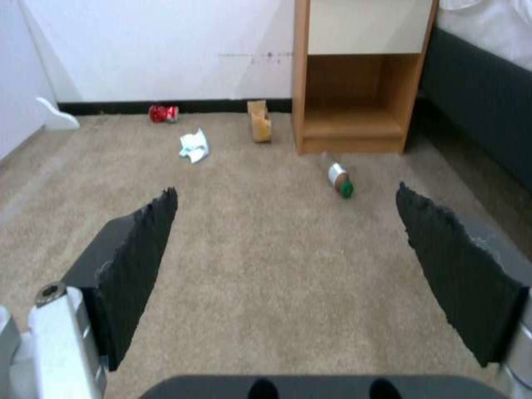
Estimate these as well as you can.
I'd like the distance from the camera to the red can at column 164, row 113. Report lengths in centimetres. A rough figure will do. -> 116 centimetres
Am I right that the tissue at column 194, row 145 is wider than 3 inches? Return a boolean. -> True
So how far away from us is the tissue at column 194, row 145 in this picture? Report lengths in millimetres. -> 1010 millimetres
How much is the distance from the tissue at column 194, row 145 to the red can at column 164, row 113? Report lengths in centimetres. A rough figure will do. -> 26 centimetres
